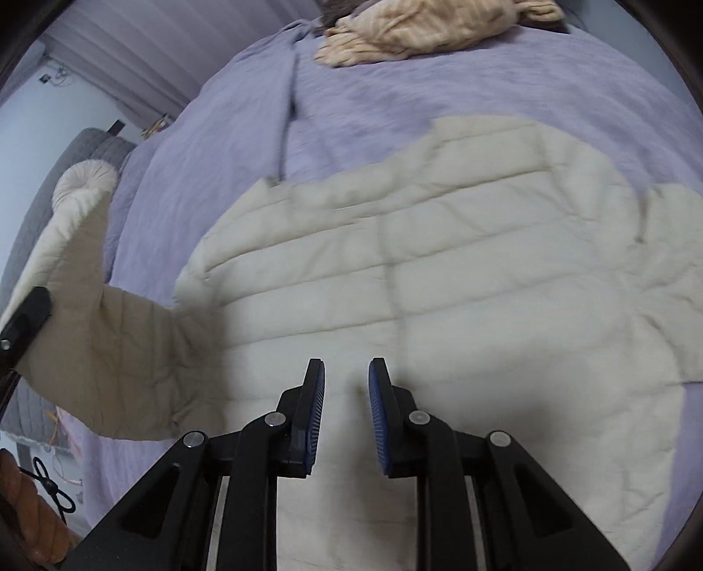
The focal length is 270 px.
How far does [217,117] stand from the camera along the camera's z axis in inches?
17.47

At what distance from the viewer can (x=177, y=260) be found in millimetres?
318

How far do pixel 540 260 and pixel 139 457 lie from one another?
0.501 m

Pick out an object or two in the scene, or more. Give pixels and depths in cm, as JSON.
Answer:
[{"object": "cream quilted jacket", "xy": [439, 272], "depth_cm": 16.8}]

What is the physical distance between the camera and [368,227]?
0.201m

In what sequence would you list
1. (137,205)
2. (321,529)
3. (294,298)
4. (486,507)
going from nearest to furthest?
(486,507), (321,529), (294,298), (137,205)

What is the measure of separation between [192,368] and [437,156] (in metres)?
0.286

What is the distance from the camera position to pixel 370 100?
10.78 inches

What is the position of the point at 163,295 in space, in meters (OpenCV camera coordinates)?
(-0.252, -0.005, 0.313)

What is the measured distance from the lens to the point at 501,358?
0.133 metres

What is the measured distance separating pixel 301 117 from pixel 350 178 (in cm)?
19.8

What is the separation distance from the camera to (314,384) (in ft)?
0.331

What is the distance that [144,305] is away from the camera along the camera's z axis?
212mm

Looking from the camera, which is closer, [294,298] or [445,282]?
[445,282]

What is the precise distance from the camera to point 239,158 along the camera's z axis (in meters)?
0.330

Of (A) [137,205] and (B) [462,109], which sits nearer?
(B) [462,109]

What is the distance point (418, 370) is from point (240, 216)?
212mm

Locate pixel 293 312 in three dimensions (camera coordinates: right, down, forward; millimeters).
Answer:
(-39, 10, 199)
